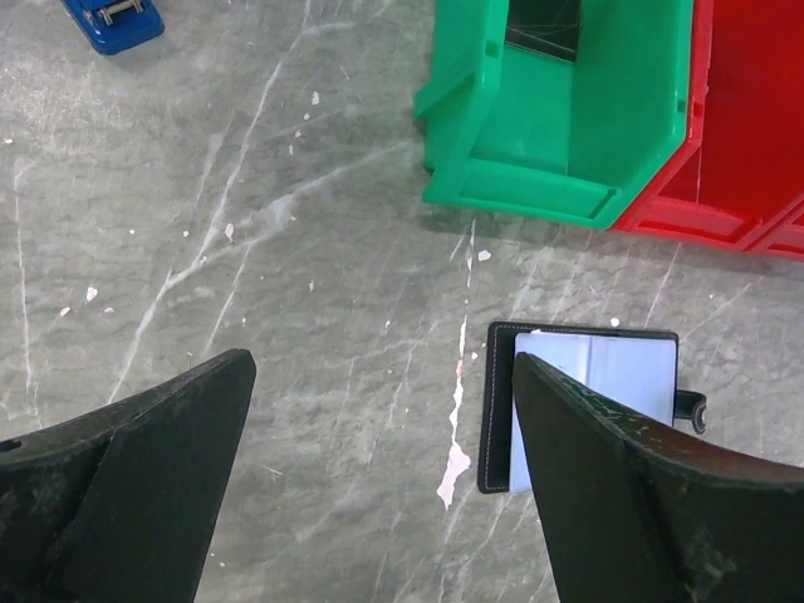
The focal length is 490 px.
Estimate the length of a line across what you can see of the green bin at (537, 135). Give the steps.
True size ~ 13.8 cm
Edges: (415, 114), (686, 114)
Apparent size = 686 - 415 = 271 px
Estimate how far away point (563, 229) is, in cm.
31.8
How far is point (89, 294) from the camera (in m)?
0.221
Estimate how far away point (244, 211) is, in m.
0.245
